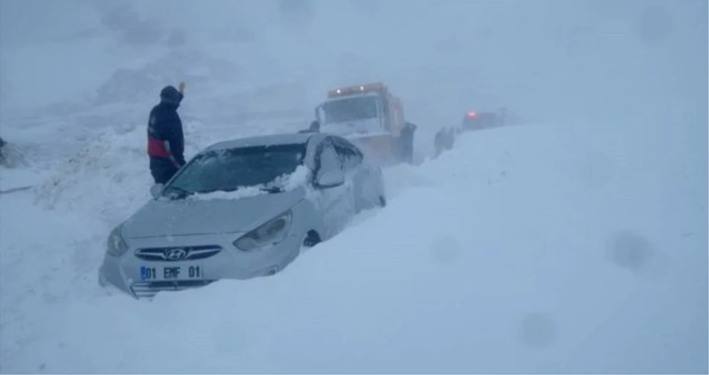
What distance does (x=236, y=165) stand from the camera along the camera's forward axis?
248 inches

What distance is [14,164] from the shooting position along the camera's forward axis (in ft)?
49.1

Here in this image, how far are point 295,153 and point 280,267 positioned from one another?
70.7 inches

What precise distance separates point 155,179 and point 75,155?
12.6 feet

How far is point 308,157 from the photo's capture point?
6.22 metres

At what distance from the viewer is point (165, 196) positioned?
602cm

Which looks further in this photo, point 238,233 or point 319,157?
point 319,157

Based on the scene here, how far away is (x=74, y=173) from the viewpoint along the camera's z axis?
949 centimetres

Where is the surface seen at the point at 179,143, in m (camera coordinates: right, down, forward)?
(-2.23, -0.57, 7.68)

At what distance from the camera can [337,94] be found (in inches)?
623

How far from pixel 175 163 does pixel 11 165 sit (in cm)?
960

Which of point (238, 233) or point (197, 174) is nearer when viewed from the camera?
point (238, 233)

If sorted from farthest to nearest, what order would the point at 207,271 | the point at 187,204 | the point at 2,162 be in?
1. the point at 2,162
2. the point at 187,204
3. the point at 207,271

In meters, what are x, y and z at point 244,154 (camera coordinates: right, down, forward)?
(-1.18, -0.36, 6.47)

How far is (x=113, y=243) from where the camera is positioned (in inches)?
208

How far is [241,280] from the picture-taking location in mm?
4375

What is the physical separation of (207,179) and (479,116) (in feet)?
82.6

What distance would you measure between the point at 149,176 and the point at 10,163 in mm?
7983

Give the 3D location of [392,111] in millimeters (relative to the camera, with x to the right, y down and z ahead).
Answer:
(994, -1987, 15828)

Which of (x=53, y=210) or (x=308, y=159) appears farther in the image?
(x=53, y=210)

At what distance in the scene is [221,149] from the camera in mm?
6680

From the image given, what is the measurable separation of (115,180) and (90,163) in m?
0.88

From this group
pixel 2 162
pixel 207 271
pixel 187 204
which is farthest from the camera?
pixel 2 162
